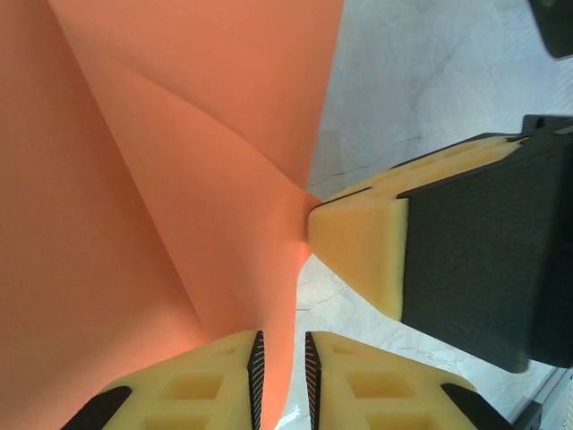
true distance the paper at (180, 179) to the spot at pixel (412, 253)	6.6 cm
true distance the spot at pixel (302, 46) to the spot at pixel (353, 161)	5.1 cm
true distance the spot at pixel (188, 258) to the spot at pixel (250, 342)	3.7 cm
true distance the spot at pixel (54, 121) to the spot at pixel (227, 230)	5.5 cm
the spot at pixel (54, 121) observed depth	8.1 cm
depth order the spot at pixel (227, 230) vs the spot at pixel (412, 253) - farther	the spot at pixel (227, 230)
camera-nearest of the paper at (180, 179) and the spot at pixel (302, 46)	the paper at (180, 179)
